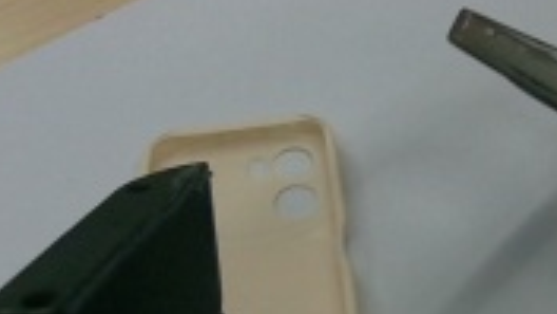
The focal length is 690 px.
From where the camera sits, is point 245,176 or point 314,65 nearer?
point 245,176

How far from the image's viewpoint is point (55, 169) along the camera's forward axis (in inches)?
12.87

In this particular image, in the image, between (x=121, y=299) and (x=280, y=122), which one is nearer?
(x=121, y=299)

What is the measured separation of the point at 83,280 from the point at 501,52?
5.37 inches

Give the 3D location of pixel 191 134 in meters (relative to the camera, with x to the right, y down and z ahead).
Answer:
(-0.036, -0.010, 0.315)

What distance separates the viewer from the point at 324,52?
1.172 ft

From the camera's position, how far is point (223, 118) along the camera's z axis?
33.4cm

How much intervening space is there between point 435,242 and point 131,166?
0.138 meters

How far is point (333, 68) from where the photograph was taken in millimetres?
348

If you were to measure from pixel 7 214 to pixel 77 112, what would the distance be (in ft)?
0.194

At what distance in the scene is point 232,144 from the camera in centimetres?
31.8

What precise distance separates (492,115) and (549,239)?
73 mm

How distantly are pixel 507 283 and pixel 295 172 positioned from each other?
0.339 feet

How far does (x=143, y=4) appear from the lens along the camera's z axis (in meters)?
0.401

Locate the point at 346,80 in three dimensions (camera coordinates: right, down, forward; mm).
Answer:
(34, -38, 341)

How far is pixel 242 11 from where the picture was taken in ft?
1.270

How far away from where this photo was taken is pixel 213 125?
13.10 inches

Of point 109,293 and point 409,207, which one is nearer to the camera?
point 109,293

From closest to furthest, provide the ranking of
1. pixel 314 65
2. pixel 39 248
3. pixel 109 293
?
pixel 109 293 < pixel 39 248 < pixel 314 65

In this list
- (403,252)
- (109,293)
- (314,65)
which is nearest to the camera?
(109,293)

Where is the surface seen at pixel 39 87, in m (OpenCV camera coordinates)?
(-0.112, -0.034, 0.365)

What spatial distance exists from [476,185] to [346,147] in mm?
62

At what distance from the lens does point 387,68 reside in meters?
0.343
